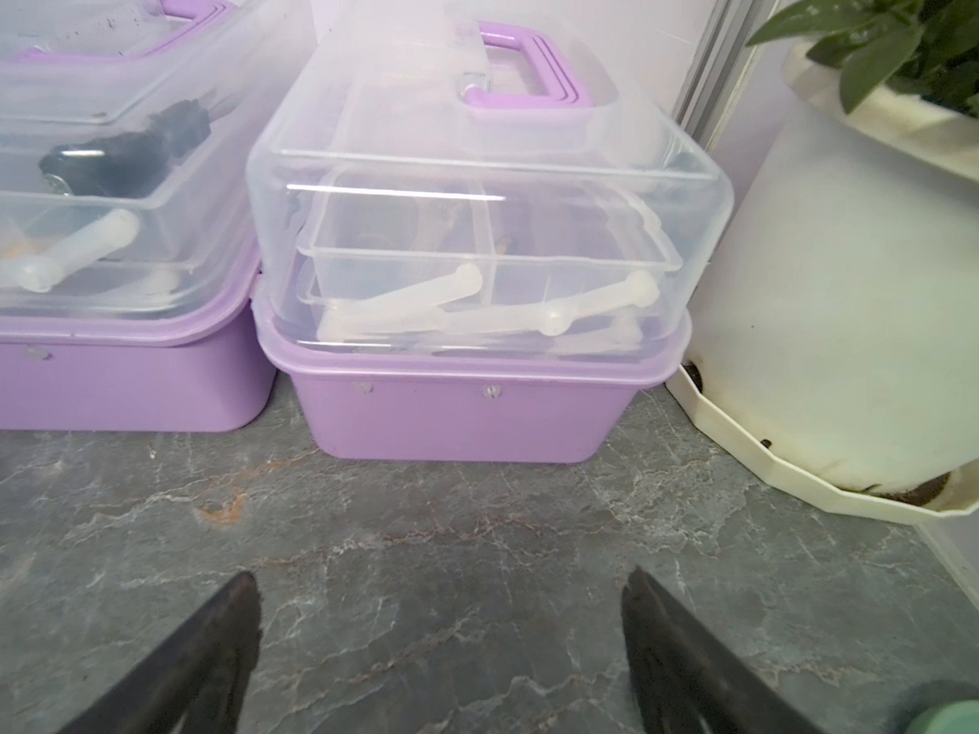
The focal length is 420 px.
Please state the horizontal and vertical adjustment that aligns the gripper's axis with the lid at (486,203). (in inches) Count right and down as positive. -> (0.6, -2.8)
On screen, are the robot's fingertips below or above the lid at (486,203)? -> below
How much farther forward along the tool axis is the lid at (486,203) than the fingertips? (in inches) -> 2.9
